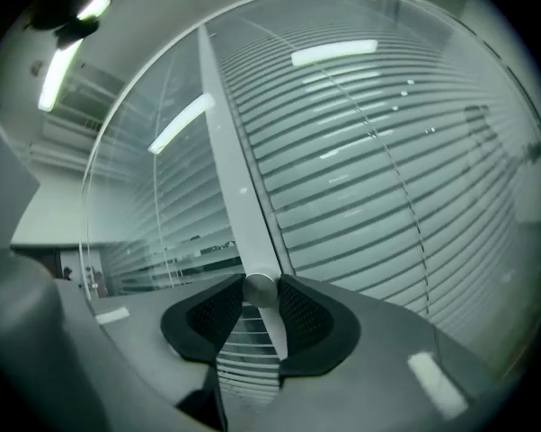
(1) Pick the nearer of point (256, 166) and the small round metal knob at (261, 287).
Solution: small round metal knob at (261, 287)
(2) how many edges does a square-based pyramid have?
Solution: Eight
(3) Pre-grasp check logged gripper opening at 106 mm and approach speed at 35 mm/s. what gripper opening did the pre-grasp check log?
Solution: 106 mm
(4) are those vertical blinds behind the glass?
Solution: No, the slats are horizontal
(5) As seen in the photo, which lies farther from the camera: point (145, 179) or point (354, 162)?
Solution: point (145, 179)
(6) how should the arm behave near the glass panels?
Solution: Move slowly, avoid hitting them
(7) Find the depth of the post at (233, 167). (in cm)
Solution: 12.7
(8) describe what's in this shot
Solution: A fisheye wrist-camera view of dark gripper fingers around a small round grey object, with glass panels and horizontal blinds behind.
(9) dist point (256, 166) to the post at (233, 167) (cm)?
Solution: 2.8
